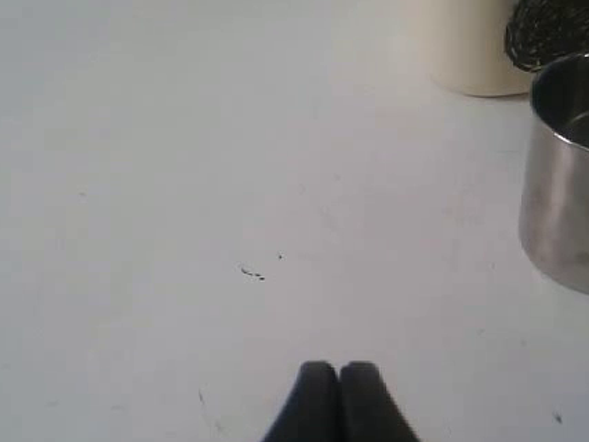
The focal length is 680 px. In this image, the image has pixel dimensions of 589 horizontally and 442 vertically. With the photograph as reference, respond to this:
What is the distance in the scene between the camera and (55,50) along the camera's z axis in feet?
1.795

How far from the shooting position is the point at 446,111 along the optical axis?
424 mm

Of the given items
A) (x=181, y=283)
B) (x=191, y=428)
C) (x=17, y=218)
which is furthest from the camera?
(x=17, y=218)

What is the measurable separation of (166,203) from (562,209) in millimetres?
213

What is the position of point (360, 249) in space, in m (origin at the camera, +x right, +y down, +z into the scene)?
(0.033, 0.014, 0.340)

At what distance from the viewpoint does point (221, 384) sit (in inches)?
11.35

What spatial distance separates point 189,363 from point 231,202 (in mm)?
110

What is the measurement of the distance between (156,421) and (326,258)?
11.2 cm

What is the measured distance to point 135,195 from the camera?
0.396m

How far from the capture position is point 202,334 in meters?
0.311

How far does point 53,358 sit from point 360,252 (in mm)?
151

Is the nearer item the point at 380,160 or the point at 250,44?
the point at 380,160

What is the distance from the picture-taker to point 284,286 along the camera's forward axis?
32.7cm

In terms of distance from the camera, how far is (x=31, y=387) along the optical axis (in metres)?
0.300

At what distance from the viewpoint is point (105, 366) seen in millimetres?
303

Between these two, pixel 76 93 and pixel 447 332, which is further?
pixel 76 93

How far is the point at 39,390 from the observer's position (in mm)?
298

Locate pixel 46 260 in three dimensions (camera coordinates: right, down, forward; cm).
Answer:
(-12.9, 2.1, 36.3)

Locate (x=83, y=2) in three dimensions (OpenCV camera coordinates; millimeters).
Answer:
(-184, -191, 613)

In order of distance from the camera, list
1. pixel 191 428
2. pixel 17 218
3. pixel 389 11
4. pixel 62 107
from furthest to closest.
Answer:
pixel 389 11, pixel 62 107, pixel 17 218, pixel 191 428

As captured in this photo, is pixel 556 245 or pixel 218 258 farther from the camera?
pixel 218 258

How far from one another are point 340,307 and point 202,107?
0.672 feet

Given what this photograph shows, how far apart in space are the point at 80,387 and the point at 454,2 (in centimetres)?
27.9
